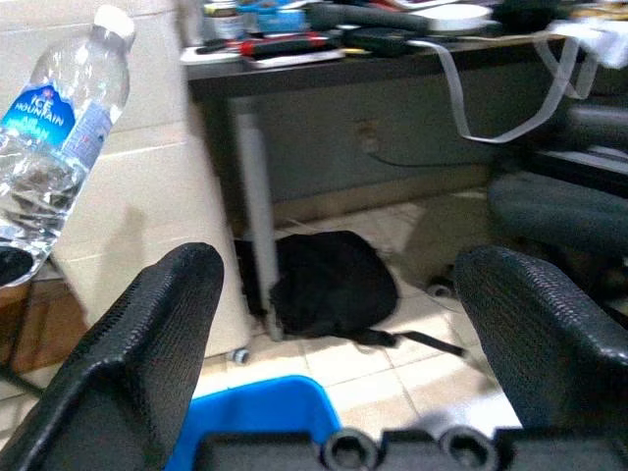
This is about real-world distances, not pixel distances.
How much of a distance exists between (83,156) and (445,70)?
20.83 inches

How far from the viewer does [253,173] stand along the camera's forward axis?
70.0cm

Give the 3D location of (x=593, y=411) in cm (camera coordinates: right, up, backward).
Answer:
(4.2, -2.7, -6.0)

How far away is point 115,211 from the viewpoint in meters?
0.64

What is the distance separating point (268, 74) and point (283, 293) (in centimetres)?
51.4

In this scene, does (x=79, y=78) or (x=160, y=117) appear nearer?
(x=79, y=78)

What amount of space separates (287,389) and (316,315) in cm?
44.3

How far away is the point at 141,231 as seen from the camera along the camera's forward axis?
67.2 cm

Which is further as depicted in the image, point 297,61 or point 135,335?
point 297,61

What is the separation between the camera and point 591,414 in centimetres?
6.1

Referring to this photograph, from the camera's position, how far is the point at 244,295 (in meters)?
0.96

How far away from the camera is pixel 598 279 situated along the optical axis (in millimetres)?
898

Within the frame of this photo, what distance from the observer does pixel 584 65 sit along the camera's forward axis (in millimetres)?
651

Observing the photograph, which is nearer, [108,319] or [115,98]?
[108,319]

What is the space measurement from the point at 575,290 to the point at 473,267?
2.6 cm

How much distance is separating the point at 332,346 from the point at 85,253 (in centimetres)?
58.1

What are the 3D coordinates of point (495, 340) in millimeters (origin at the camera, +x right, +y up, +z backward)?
(39, -23, -86)

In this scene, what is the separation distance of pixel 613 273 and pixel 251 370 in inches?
33.76

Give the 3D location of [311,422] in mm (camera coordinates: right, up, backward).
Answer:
(-3, -248, -520)

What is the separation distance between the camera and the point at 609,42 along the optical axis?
2.138 ft

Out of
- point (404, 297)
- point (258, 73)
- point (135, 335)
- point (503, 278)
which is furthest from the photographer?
point (404, 297)

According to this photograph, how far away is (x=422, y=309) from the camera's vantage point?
1044mm

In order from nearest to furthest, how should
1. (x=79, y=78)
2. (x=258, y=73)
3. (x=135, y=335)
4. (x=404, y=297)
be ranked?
(x=135, y=335) < (x=79, y=78) < (x=258, y=73) < (x=404, y=297)
